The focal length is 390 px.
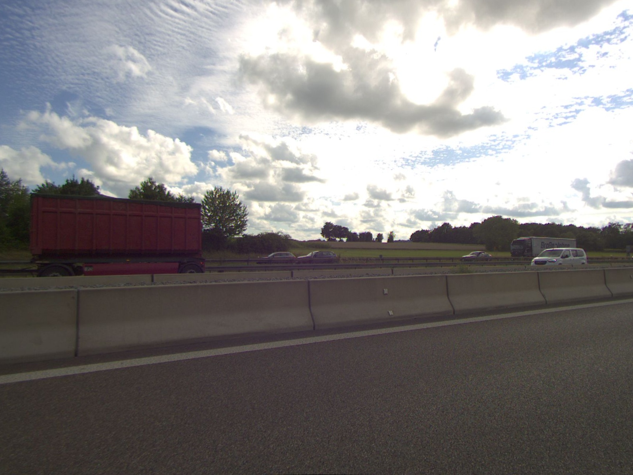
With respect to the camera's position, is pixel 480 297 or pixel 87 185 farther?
pixel 87 185

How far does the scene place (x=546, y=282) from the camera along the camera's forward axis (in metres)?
10.7

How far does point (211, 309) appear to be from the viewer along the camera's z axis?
6.12m

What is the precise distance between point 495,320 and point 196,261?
14248mm

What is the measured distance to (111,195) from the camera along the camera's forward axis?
16738 millimetres

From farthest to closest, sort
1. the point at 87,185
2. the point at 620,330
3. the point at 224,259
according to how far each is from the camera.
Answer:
the point at 87,185 → the point at 224,259 → the point at 620,330

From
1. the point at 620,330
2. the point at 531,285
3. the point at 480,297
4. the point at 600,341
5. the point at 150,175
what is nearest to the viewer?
the point at 600,341

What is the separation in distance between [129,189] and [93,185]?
3528 millimetres

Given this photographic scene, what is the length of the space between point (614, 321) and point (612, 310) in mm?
1297

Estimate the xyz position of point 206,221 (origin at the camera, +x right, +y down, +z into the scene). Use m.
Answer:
(-5.30, -0.73, 18.81)

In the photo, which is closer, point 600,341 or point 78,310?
point 78,310

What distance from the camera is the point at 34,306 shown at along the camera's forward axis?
16.4 ft

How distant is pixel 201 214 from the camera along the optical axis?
18660mm

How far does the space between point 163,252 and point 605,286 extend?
1746 cm

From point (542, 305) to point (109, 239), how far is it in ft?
53.2

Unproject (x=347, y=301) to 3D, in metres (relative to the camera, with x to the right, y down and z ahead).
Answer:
(0.59, 1.16, 7.36)

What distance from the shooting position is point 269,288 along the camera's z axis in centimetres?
661

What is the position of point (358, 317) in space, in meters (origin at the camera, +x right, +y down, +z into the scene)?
(0.78, 1.44, 7.28)

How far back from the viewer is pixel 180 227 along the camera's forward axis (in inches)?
716

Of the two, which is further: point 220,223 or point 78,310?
point 220,223

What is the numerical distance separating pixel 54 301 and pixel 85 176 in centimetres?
4397

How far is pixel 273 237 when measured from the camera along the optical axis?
171 ft

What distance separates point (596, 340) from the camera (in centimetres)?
614
